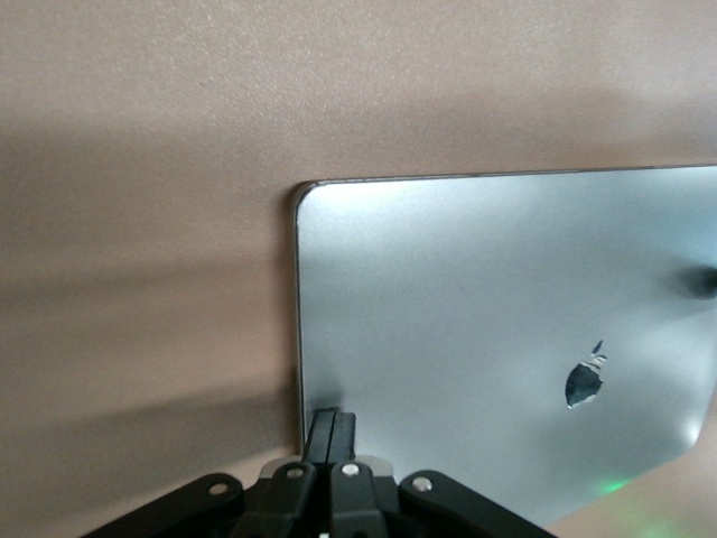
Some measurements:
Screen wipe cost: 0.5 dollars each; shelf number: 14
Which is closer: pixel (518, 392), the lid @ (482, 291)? The lid @ (482, 291), it seems.
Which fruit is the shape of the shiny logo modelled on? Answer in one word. Apple
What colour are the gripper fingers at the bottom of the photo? Black
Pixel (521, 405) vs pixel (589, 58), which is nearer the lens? It looks like pixel (589, 58) is nearer.
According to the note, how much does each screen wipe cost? 0.5 dollars
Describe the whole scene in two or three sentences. A flat metallic device with rounded corners lies on a plain, pale brownish surface, and part of it runs out of the frame on the right. Black gripper fingers with visible screws reach in from the bottom edge. Soft shadows fall across the surface on the left, and a small green glow shows near the lower right.
